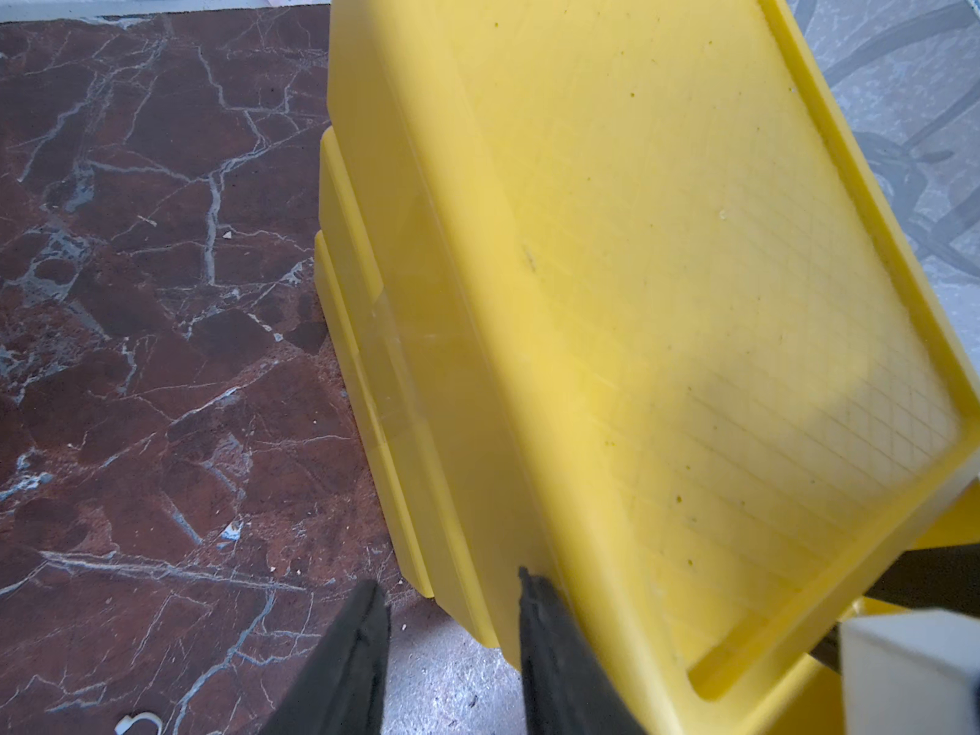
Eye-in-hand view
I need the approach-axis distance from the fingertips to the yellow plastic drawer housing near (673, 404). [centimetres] 2.6
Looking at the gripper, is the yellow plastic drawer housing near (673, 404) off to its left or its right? right
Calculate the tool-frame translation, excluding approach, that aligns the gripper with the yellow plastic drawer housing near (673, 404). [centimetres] right: 5.5, up: 3.3
